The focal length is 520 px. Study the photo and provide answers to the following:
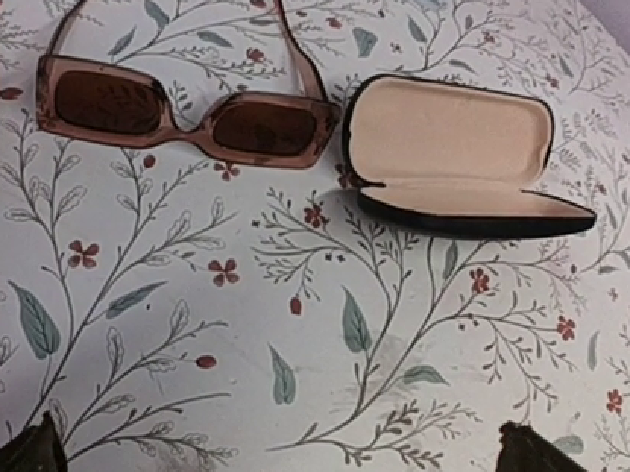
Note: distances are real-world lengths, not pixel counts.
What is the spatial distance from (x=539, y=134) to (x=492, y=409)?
0.18m

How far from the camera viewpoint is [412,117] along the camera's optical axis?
0.27 meters

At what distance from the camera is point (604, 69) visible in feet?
1.68

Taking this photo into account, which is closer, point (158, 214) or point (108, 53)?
point (158, 214)

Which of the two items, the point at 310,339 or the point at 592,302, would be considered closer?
the point at 310,339

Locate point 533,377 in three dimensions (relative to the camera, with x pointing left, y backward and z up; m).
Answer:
(-0.124, -0.270, -0.081)

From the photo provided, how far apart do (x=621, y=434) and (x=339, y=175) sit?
0.809 ft

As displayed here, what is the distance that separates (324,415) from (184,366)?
0.06 metres

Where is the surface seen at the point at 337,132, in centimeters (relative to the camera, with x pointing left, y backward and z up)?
(-1.3, -29.1, 5.9)

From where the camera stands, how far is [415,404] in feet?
0.77

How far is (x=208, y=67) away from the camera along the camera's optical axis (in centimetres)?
27.8

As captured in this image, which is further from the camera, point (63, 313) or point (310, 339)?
point (310, 339)

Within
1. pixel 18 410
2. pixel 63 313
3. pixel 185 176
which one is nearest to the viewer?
pixel 18 410

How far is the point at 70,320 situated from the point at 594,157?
1.364ft

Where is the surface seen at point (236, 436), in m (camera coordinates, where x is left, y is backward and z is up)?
(0.031, -0.197, -0.081)

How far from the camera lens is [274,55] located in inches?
11.87

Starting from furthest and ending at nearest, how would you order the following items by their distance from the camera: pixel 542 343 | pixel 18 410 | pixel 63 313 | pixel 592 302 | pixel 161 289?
pixel 592 302
pixel 542 343
pixel 161 289
pixel 63 313
pixel 18 410

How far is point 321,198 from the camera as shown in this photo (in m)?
0.27

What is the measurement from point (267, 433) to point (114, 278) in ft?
0.30

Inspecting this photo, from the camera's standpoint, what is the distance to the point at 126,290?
8.09 inches

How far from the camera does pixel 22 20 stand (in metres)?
0.24

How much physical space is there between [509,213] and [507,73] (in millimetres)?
213

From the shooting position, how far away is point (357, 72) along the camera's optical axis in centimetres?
32.5
